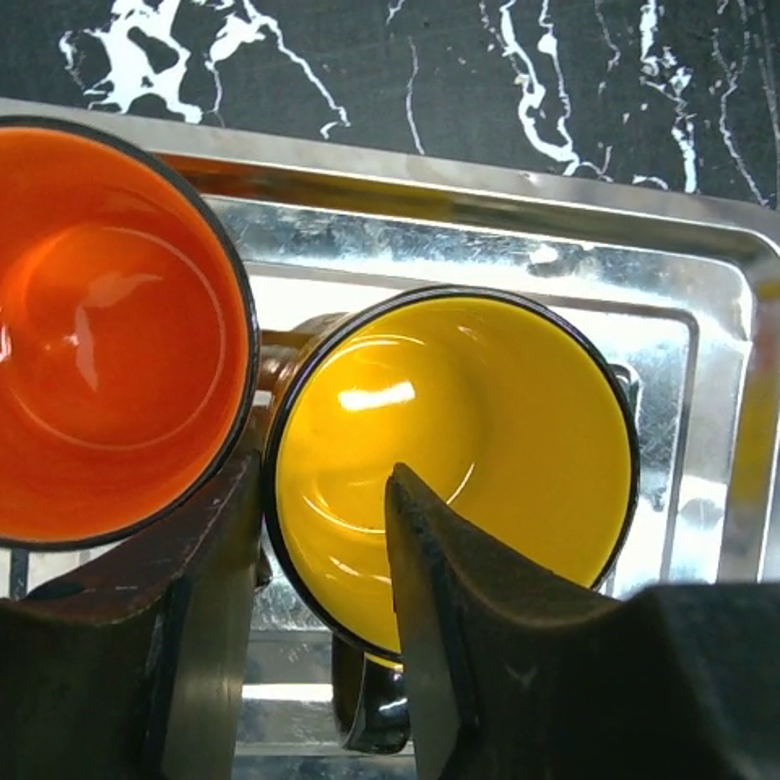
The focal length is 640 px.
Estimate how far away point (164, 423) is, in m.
0.209
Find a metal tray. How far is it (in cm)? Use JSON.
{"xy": [693, 291], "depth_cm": 24.0}
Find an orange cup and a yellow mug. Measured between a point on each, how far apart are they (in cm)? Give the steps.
Orange cup: pixel (39, 337), depth ≈ 20.1 cm
Yellow mug: pixel (468, 385), depth ≈ 18.2 cm
Offset in the image plane ≈ 13.2 cm
Depth offset = 20.1 - 18.2 = 1.9 cm
Total distance = √(offset in the image plane² + depth offset²) = √(13.2² + 1.9²) = 13.3 cm
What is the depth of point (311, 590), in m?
0.141
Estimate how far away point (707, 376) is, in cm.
24.4
